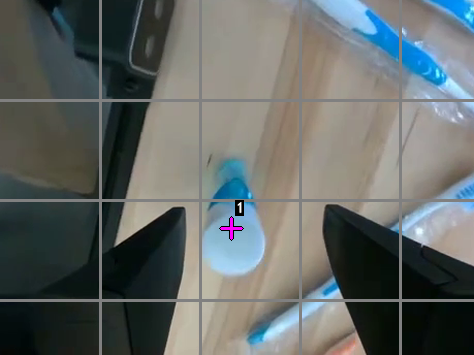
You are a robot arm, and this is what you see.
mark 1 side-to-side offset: 10 mm left
